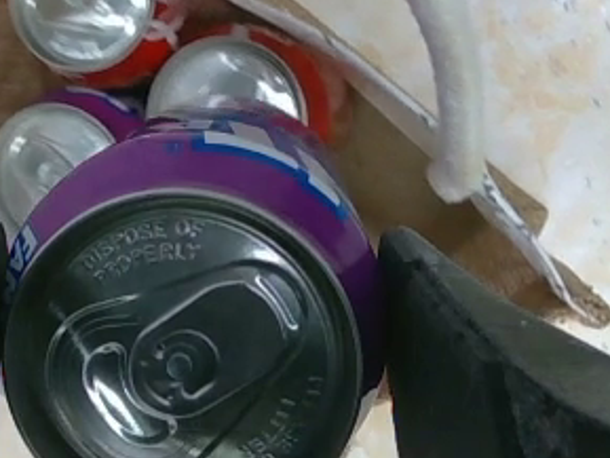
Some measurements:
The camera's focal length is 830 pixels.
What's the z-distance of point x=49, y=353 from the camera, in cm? approx. 12.1 centimetres
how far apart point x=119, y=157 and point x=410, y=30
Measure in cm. approx. 26.9 centimetres
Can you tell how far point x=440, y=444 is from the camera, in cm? approx. 11.3 centimetres
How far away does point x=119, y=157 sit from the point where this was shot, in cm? approx. 12.6 centimetres
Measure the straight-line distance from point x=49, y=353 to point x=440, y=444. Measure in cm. approx. 5.6 centimetres
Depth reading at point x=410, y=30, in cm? approx. 37.1 centimetres
